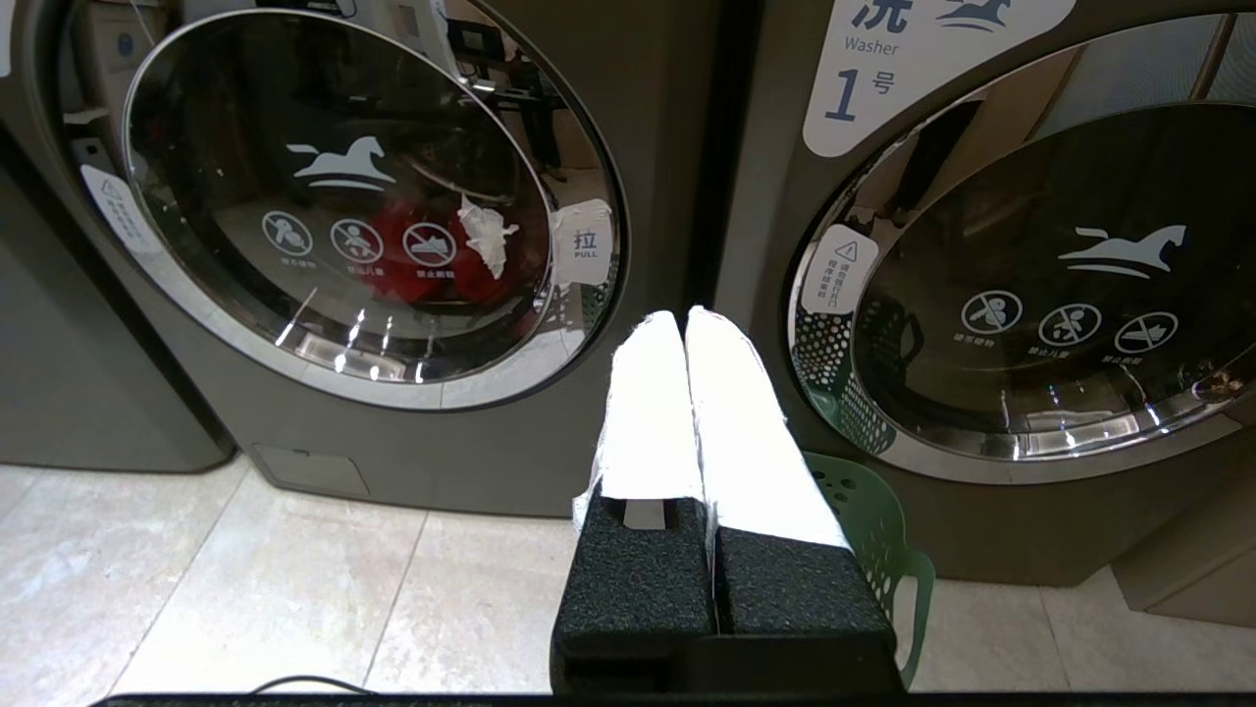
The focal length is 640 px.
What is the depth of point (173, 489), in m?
1.089
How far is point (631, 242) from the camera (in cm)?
63.5
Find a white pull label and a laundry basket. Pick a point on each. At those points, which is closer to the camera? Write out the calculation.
White pull label: pixel (844, 258), depth ≈ 57.9 cm
Laundry basket: pixel (861, 499), depth ≈ 81.0 cm
Compare the depths: 57.9 < 81.0
Answer: white pull label
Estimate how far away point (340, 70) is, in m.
0.530
